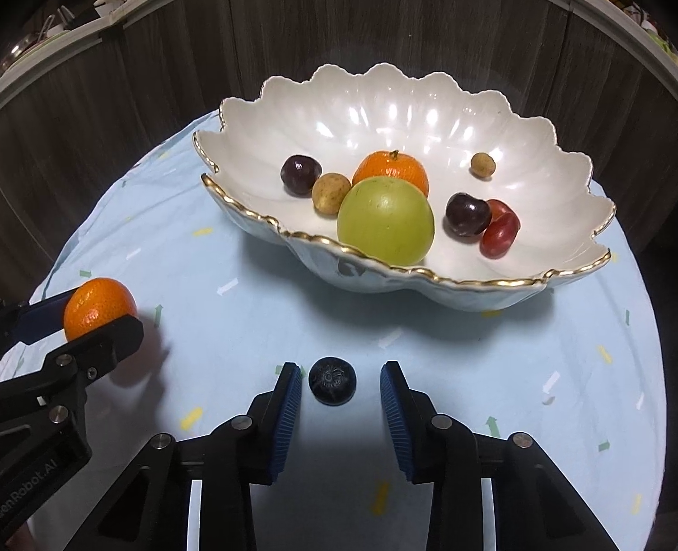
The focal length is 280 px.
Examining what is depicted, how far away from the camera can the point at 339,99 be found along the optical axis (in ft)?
0.79

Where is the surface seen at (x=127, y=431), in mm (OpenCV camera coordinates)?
(-113, 79, 98)

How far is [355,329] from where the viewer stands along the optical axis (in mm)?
138

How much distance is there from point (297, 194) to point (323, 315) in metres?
0.09

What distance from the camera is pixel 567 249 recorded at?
0.12m

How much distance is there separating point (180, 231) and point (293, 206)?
8.7 centimetres

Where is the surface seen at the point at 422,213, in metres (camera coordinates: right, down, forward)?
(0.038, -0.029, 0.121)

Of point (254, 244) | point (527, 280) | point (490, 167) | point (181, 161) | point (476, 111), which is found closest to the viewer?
point (527, 280)

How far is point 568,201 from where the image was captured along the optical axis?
0.478 ft

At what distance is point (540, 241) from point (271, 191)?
18.4 centimetres

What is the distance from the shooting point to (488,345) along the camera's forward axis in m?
0.13

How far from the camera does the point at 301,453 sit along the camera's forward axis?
0.334 feet

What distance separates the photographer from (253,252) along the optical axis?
0.551 ft

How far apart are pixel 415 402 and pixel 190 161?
28.7cm

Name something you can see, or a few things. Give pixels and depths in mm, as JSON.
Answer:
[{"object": "green apple", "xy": [386, 219], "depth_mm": 118}, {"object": "desk", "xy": [562, 393], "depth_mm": 107}]

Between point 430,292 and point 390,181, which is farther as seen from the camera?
point 390,181

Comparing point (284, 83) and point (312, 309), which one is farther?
point (284, 83)

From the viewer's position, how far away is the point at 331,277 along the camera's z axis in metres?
0.11
